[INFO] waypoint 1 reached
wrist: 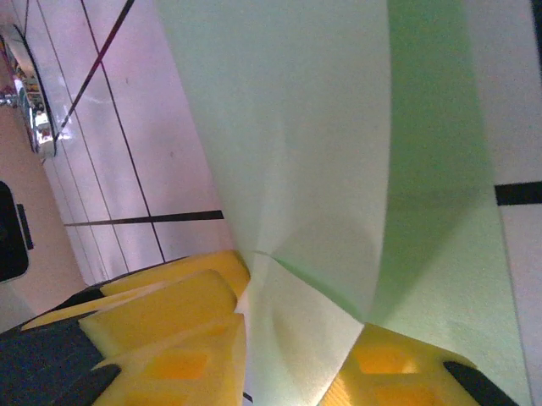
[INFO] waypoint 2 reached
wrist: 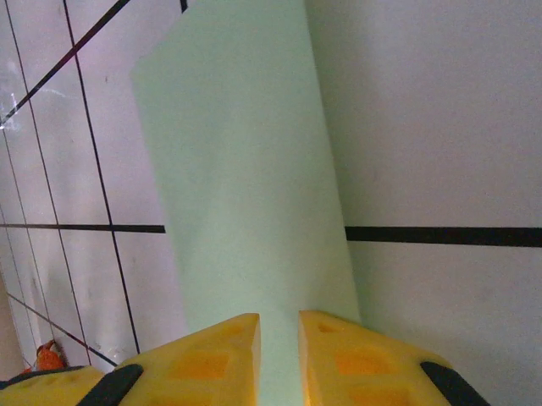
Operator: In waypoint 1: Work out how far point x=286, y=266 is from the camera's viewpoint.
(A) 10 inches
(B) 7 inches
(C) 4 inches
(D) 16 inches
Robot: C
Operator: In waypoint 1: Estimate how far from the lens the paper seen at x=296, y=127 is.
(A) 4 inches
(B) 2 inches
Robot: A
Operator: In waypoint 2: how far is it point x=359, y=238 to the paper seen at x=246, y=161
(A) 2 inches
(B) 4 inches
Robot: A
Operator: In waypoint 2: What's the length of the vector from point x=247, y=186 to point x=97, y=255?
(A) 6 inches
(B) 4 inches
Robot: A
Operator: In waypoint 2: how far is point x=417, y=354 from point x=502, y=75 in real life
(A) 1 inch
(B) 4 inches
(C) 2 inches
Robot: C
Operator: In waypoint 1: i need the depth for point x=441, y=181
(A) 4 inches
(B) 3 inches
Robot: B
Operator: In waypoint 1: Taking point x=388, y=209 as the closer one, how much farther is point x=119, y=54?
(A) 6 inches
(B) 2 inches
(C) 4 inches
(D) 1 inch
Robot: C
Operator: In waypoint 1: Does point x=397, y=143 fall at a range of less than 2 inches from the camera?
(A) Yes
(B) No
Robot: B
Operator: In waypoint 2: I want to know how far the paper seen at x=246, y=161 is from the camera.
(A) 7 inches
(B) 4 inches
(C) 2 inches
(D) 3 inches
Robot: B
